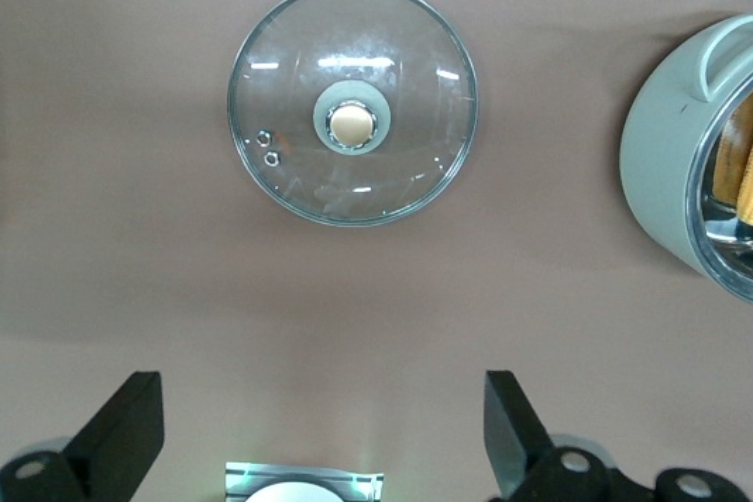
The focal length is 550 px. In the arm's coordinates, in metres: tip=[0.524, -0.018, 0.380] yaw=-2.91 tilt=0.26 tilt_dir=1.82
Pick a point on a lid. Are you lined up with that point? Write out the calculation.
Lid: at (353, 93)
Where the gripper would land: (345, 119)
Error right in the image ≈ 0.007 m
Error up in the image ≈ 0.018 m
Image right, in the arm's axes = (cos(yaw), sin(yaw)) = (cos(-2.91), sin(-2.91)) = (-0.973, -0.230)
Image up, in the arm's axes = (-sin(yaw), cos(yaw)) = (0.230, -0.973)
Move = error right · image right + error up · image up = 0.007 · (-0.973, -0.230) + 0.018 · (0.230, -0.973) = (-0.003, -0.019) m
New position = tip + move = (0.524, -0.018) + (-0.003, -0.019) = (0.521, -0.037) m
Length of the move = √((-0.003)² + (-0.019)²) = 0.019 m
Lined up (within 0.02 m)? 0.019 < 0.02, so yes
